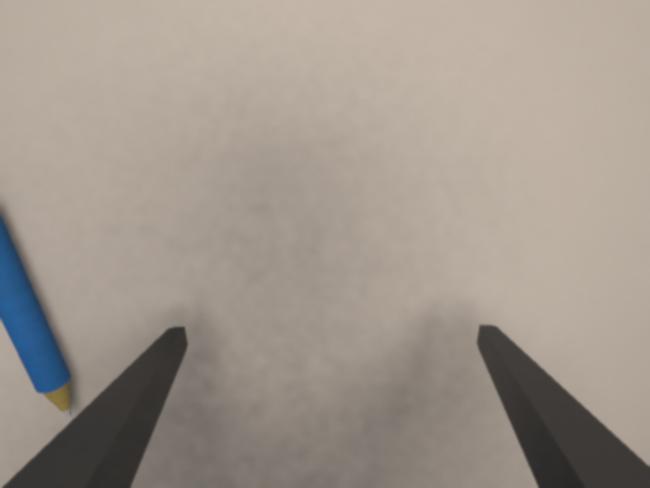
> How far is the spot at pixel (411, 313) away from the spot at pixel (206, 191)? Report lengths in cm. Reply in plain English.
Estimated: 7.3 centimeters.
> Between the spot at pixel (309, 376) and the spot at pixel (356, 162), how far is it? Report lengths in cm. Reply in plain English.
Around 7.6 centimeters.
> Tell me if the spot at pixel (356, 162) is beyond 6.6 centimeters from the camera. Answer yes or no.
yes
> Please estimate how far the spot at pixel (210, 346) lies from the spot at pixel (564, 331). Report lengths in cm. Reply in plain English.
Around 11.7 centimeters, point to point.
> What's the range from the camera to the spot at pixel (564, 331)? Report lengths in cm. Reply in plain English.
The depth is 14.3 centimeters.
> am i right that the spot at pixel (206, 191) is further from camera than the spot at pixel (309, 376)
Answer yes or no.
no
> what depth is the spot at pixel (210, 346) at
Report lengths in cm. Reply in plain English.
It's 14.2 centimeters away.
